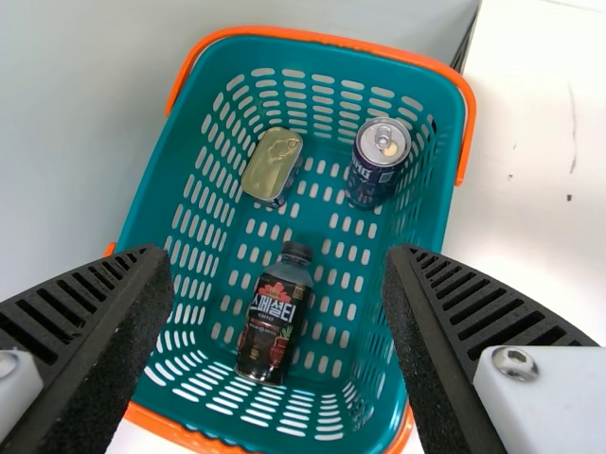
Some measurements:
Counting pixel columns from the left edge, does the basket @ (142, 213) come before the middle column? Yes.
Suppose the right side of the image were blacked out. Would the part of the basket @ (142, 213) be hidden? No.
